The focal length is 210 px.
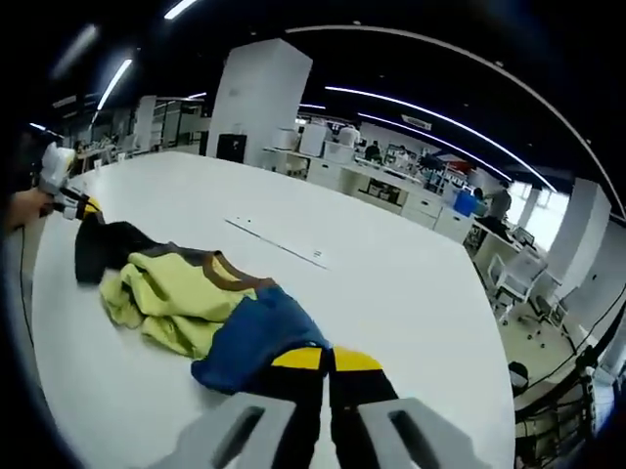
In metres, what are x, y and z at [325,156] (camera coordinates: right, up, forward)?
(0.027, 1.091, 2.231)

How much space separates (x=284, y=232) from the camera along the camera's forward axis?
0.498 metres

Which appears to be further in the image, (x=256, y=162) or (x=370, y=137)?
(x=370, y=137)

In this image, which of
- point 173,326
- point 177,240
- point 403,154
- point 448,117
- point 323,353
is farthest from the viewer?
point 403,154

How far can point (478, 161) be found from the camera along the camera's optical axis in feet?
14.526

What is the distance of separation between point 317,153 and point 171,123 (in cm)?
512.9

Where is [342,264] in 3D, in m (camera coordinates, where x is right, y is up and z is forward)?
(0.042, -0.030, 0.437)

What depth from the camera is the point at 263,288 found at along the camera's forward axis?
30.1 cm

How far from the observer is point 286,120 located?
2783 mm

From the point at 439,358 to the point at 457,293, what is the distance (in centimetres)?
25.0

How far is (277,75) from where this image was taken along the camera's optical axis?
2127 millimetres

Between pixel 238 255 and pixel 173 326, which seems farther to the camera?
pixel 238 255

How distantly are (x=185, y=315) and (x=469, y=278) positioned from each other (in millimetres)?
722

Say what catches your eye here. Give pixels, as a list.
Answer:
- bunched-up garment (196, 303)

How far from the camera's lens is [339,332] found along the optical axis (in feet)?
0.913

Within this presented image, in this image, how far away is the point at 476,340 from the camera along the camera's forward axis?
305 mm

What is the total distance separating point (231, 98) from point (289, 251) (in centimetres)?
310.0

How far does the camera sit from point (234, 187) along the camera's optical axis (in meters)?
0.717
